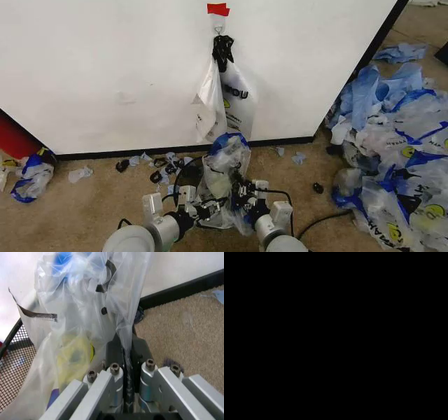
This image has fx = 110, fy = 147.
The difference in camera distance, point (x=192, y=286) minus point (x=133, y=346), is thirty centimetres.
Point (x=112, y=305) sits twelve centimetres from the camera.
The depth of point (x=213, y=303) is forty centimetres.
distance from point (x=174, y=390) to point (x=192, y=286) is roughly forty-seven centimetres
